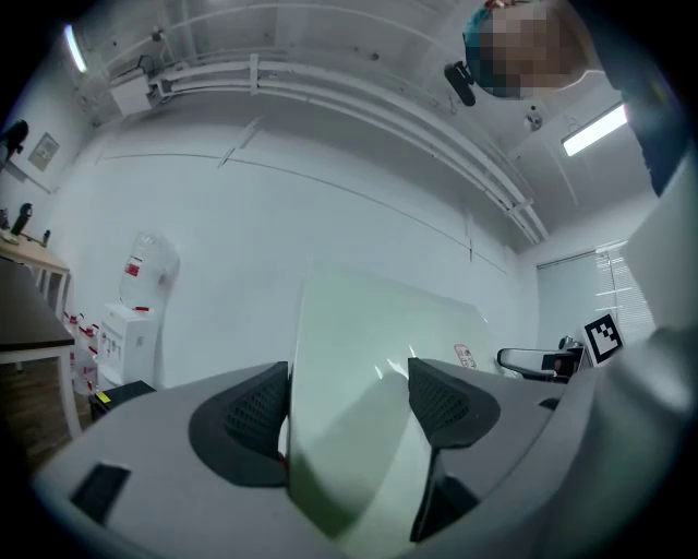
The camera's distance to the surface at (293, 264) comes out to 1.00 m.
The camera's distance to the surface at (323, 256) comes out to 1.06 m.
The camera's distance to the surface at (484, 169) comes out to 1.15 m.
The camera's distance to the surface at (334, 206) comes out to 1.14 m.
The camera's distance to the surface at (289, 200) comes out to 1.06 m.
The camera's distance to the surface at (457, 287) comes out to 1.34 m.
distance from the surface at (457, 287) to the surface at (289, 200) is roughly 1.57 m
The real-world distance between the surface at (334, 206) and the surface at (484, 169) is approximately 1.53 m.
